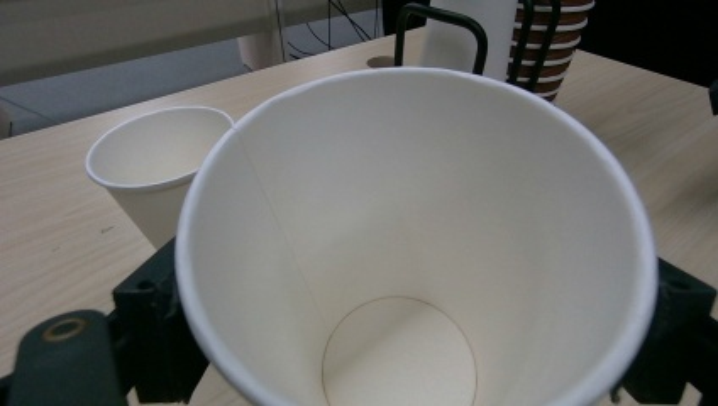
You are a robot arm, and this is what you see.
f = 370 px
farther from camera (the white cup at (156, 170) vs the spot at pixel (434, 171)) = The white cup at (156, 170)
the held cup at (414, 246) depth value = 134mm
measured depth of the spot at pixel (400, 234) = 131mm
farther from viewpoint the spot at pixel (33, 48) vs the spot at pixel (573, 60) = The spot at pixel (33, 48)
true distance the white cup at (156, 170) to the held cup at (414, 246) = 172mm
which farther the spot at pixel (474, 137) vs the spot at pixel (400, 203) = The spot at pixel (400, 203)
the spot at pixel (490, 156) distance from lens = 94mm
